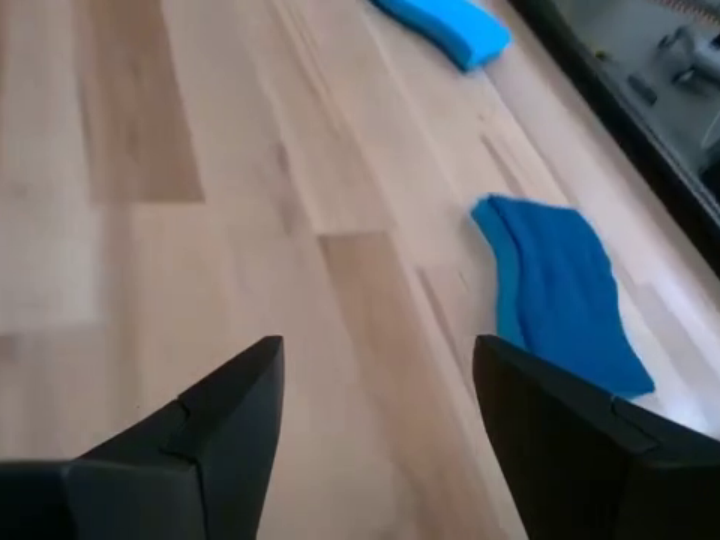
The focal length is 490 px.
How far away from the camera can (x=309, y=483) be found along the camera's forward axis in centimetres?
15.4

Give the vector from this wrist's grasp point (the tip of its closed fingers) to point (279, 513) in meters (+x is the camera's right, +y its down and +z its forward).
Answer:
(-0.031, 0.055, 0.036)

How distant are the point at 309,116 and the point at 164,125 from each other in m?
0.08

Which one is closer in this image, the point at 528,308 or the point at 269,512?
the point at 269,512

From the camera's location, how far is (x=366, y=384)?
7.15 inches

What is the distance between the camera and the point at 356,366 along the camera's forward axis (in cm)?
18.4

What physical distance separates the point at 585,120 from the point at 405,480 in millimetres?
324

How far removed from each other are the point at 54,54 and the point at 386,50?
0.20 metres

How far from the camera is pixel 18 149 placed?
0.18 metres

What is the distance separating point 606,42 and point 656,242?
130.98 inches

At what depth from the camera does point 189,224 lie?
0.19 meters

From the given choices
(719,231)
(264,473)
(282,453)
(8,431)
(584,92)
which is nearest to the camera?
(264,473)

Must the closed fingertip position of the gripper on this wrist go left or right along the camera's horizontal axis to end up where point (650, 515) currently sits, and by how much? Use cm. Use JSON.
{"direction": "right", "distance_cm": 2.7}

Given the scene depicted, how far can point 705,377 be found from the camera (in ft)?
0.86

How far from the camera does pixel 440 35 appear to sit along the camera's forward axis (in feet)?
1.12

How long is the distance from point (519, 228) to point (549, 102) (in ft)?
0.58

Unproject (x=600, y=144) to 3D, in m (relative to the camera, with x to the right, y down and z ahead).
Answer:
(0.179, -0.093, 0.367)

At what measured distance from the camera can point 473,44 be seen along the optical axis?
0.34 meters

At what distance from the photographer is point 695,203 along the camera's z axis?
337 mm

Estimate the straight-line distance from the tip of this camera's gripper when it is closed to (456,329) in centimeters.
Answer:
11.1

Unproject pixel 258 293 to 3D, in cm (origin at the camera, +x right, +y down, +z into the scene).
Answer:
(-3.9, 0.9, 18.5)

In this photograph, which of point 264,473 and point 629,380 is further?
point 629,380

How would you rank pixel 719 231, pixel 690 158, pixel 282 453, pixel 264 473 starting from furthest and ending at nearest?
1. pixel 690 158
2. pixel 719 231
3. pixel 282 453
4. pixel 264 473

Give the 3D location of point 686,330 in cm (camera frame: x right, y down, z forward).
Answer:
(18.4, 3.4, 27.9)

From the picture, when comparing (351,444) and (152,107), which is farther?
(152,107)

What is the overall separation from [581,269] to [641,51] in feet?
12.07

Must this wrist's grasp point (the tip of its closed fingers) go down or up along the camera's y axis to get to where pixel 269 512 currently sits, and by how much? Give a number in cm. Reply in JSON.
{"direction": "down", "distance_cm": 5.5}
